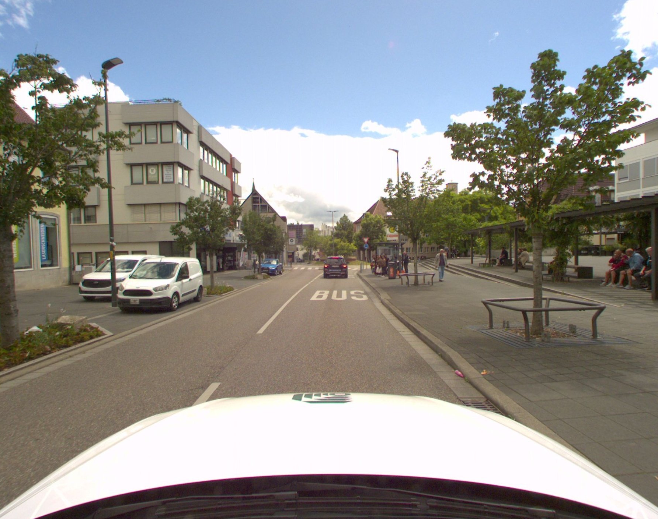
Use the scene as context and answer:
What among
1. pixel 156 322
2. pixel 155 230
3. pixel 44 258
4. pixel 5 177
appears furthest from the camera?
pixel 155 230

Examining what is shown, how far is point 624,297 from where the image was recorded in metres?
9.83

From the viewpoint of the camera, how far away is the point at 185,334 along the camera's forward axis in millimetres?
7530

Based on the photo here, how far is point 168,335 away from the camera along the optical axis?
743 cm

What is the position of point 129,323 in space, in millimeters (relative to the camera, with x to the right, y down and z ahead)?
(-5114, 1622, 8983)

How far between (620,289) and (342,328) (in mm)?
9620

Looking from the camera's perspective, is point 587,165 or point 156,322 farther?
point 156,322

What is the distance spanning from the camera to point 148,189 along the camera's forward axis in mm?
31412

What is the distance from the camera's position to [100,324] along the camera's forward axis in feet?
28.7

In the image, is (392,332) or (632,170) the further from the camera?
(632,170)

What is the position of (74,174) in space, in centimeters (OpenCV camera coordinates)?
(-514, -169, 701)

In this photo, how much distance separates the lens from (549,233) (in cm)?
1445

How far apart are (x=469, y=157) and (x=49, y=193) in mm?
8155

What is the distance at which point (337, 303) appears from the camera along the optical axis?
41.5ft

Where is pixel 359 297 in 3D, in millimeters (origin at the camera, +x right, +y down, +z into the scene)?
(1213, 1535, 14419)

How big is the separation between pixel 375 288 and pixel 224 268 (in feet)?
83.2

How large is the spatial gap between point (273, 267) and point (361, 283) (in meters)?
13.2

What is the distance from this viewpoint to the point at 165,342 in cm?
682

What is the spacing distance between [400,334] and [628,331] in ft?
12.6

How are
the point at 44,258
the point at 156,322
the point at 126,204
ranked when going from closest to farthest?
the point at 156,322
the point at 44,258
the point at 126,204

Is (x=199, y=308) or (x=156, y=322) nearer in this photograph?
(x=156, y=322)

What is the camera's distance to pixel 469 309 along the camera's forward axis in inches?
371

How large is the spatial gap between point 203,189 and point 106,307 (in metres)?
29.0
